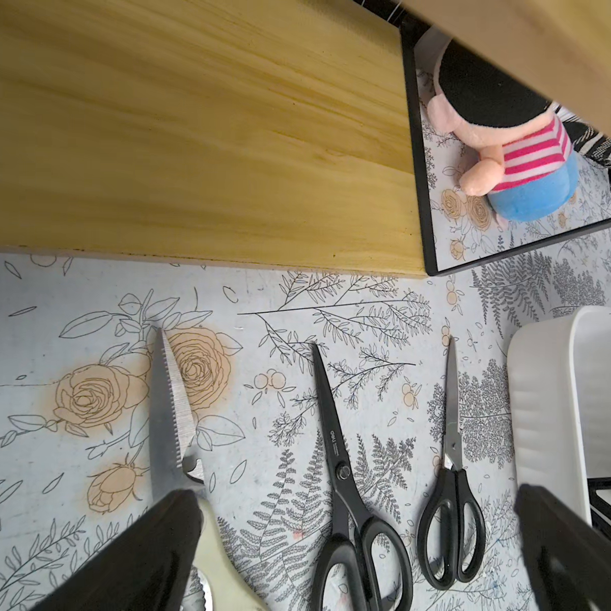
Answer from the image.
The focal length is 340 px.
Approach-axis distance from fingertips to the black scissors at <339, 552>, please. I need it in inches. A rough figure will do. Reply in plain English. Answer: Looking down the gripper's axis, the fingertips are behind the black scissors at <339, 552> by 2 inches.
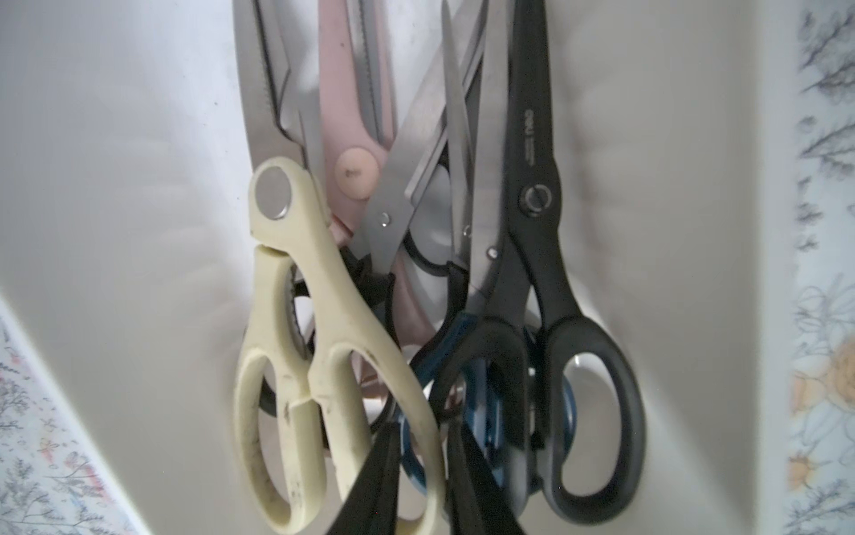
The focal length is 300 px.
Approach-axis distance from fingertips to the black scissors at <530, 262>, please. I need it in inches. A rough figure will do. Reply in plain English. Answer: Looking down the gripper's axis, the fingertips are behind the black scissors at <530, 262> by 1 inch.
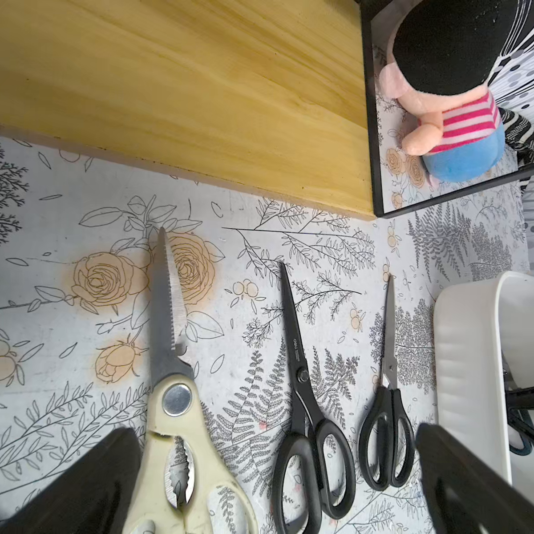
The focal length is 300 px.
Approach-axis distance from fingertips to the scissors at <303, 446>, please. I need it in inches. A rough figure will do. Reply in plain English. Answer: Looking down the gripper's axis, the fingertips are behind the scissors at <303, 446> by 3 inches.
